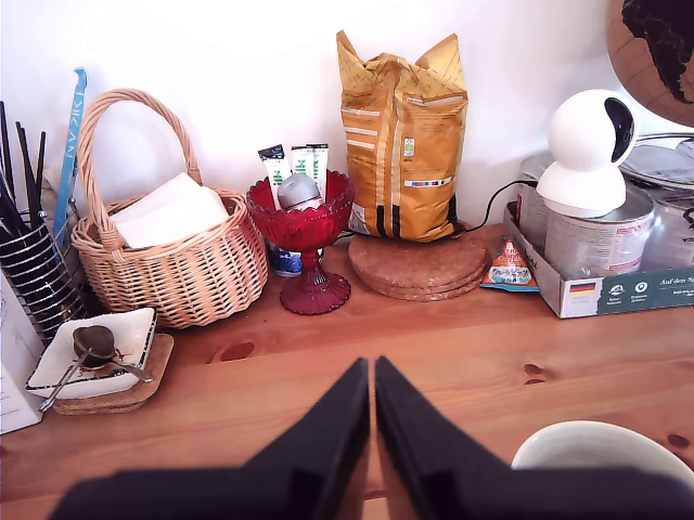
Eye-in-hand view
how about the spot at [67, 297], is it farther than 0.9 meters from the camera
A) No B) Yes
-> A) No
